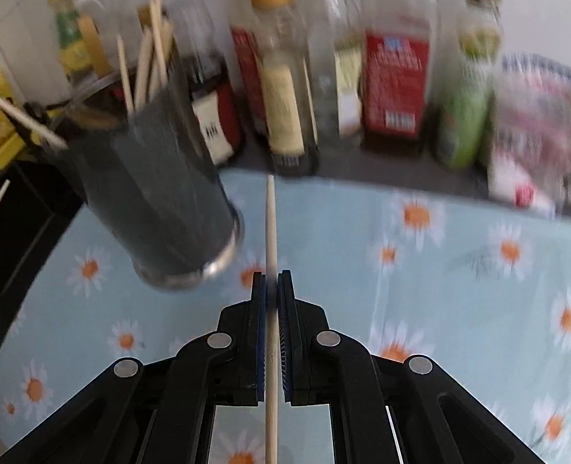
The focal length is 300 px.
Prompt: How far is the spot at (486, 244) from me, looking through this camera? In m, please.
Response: 0.241 meters

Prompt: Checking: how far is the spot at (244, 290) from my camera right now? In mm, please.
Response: 251 millimeters

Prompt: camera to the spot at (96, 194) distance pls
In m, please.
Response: 0.163 meters

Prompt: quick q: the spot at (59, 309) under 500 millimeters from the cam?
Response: Yep

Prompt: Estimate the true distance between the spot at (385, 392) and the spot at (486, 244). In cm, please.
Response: 24.0 centimeters

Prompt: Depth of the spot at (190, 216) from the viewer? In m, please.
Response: 0.209 meters

